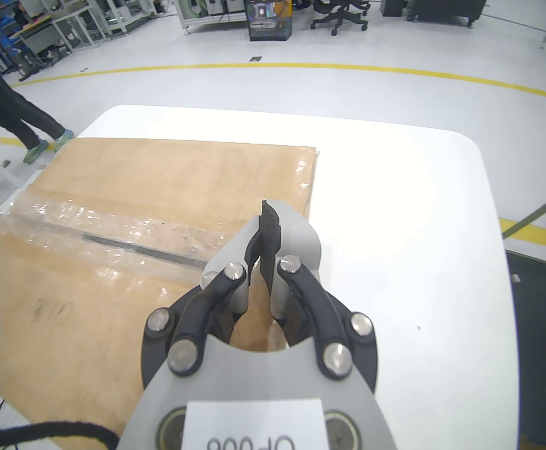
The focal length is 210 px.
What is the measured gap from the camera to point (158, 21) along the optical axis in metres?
3.530

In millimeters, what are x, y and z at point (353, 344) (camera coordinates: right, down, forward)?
(28, 40, 64)

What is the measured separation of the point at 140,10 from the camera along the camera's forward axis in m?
3.481

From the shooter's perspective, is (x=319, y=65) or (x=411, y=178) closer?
(x=411, y=178)

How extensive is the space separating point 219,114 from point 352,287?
19.47 inches

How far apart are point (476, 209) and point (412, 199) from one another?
0.312 feet

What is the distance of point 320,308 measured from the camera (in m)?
0.070

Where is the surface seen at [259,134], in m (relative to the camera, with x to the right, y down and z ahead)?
(-0.014, -0.191, 0.455)

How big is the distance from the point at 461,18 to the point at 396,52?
54.70 inches

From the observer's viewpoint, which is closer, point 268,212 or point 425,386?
point 268,212

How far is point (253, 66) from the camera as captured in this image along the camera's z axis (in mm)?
1981

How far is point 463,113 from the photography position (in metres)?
1.260

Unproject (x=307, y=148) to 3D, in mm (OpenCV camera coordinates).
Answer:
(37, -62, 178)

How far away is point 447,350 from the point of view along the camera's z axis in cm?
21.4

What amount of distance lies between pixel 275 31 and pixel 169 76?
1.288 meters

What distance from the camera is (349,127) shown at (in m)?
0.424

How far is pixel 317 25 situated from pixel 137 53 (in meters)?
2.472

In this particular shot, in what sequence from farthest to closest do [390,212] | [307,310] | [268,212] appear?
[390,212] > [268,212] > [307,310]

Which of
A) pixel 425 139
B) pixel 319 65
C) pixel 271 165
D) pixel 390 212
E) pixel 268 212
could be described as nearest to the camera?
pixel 268 212

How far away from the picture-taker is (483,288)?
23.8cm

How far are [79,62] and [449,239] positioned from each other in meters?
4.923

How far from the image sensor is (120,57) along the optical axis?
9.032 feet

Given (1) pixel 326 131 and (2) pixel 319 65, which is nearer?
(1) pixel 326 131
